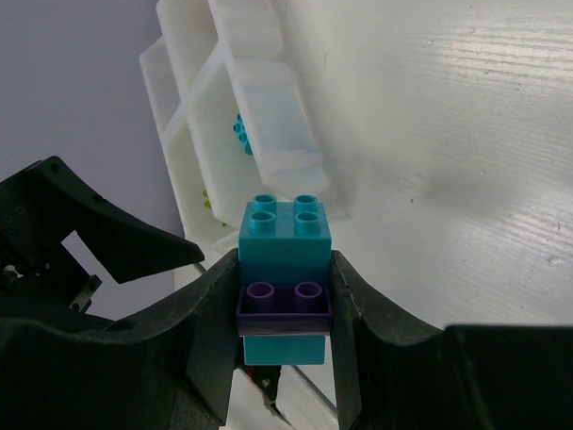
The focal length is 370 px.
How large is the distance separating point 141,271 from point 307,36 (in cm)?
27.0

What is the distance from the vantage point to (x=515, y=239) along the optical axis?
0.789ft

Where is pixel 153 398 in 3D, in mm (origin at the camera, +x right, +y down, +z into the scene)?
(-22, 30, 61)

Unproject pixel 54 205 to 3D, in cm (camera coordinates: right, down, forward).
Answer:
(-15.3, -0.7, 24.7)

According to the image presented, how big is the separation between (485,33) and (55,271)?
1.050 feet

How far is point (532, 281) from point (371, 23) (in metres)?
0.232

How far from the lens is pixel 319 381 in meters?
0.462

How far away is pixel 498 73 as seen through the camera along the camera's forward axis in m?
0.230

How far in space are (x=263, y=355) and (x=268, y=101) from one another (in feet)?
0.893

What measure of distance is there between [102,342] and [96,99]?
0.684m

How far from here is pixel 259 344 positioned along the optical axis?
0.139m

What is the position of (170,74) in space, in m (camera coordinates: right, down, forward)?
(-0.172, -0.208, 0.548)

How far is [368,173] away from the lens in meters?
0.334

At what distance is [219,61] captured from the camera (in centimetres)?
36.5

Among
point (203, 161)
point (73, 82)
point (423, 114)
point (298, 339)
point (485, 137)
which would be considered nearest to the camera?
point (298, 339)

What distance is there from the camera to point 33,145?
1.953ft

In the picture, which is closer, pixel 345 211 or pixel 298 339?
pixel 298 339

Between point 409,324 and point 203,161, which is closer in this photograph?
point 409,324

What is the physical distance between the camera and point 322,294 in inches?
4.82

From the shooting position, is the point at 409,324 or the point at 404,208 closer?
the point at 409,324

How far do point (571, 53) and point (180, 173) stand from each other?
1.488ft

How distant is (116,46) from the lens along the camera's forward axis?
61.3cm

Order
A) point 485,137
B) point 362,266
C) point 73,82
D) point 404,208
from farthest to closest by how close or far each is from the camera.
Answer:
point 73,82 → point 362,266 → point 404,208 → point 485,137
